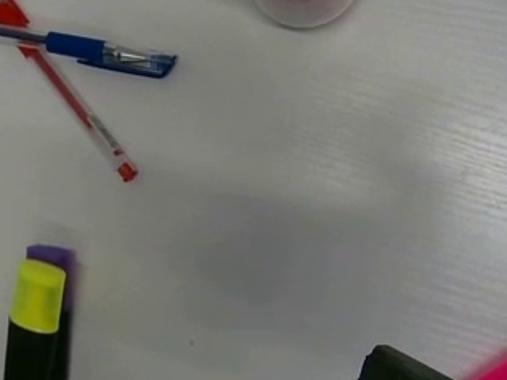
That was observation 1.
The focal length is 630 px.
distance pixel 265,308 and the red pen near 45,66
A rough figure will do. 17 cm
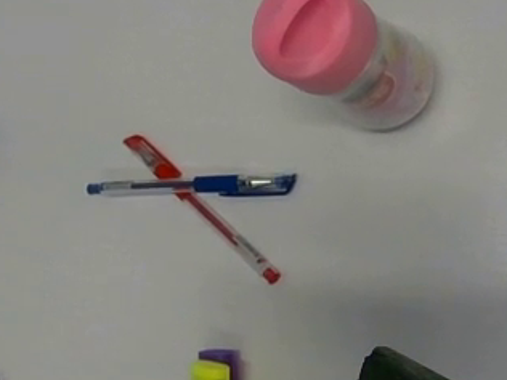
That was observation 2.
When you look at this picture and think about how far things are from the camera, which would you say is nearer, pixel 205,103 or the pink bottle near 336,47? the pink bottle near 336,47
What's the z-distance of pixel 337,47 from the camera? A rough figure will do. 24 cm
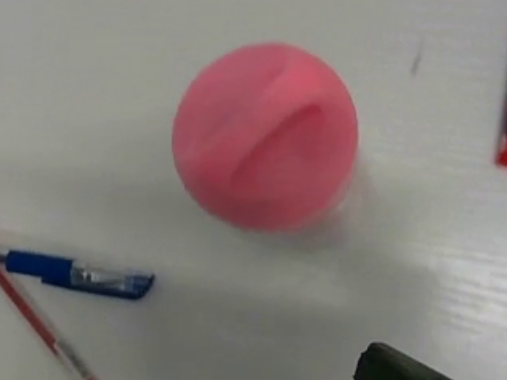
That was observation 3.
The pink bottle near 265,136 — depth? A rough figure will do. 13 cm
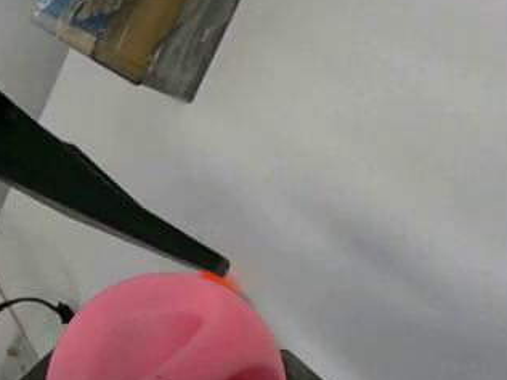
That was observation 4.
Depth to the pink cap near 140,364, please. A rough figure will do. 10 cm
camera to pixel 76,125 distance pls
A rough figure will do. 68 cm
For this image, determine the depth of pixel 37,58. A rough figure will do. 80 cm
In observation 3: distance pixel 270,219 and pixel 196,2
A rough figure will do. 16 cm
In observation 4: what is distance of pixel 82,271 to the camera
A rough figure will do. 61 cm
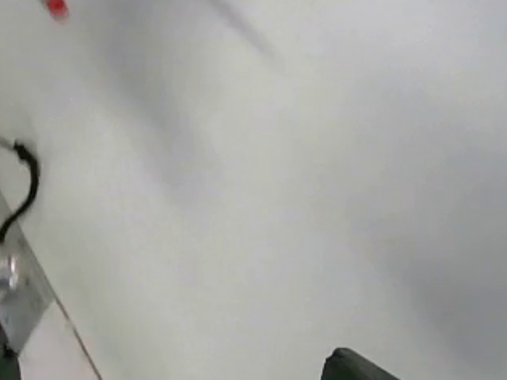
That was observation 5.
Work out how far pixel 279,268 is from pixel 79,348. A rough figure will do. 24 cm
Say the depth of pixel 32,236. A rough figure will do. 63 cm
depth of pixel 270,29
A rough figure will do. 45 cm
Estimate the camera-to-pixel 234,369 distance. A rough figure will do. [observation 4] 10 cm
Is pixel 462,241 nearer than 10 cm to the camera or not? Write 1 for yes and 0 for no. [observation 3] 0
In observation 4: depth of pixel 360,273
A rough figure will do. 41 cm
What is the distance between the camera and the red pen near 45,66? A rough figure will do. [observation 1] 33 cm
